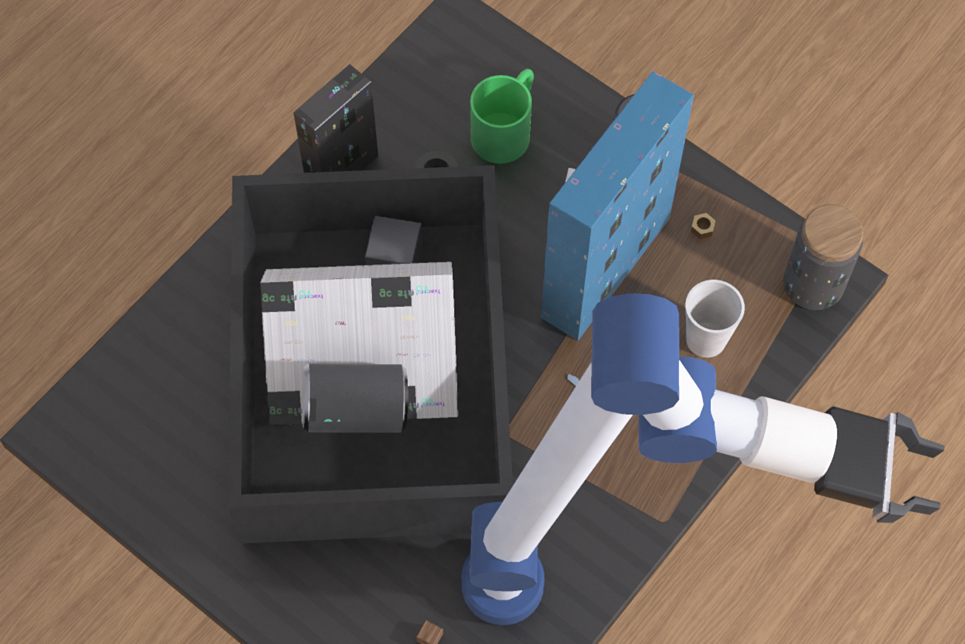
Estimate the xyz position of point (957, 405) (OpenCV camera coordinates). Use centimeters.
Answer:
(78.2, 13.7, 301.6)

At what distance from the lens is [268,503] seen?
6.321ft

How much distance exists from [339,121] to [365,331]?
25.7 cm

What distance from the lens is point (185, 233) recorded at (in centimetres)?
314.8

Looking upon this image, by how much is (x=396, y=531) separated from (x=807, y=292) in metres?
0.55

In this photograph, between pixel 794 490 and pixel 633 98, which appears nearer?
pixel 633 98

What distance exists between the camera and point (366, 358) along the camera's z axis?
6.614 feet

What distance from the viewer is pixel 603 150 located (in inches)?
75.79

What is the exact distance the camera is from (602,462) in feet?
6.80

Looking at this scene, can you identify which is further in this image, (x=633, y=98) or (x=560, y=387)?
(x=560, y=387)

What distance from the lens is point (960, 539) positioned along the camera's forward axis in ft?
9.57

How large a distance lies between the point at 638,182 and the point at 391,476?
43.4cm

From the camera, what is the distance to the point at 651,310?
4.666 feet

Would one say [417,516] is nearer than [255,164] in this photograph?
Yes

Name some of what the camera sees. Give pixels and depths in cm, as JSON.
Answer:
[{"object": "mug", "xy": [501, 117], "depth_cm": 226.4}]

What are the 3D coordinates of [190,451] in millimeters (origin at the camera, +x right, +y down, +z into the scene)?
(-332, 147, 2079)

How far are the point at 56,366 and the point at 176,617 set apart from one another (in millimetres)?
487

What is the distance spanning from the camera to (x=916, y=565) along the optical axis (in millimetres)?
2899
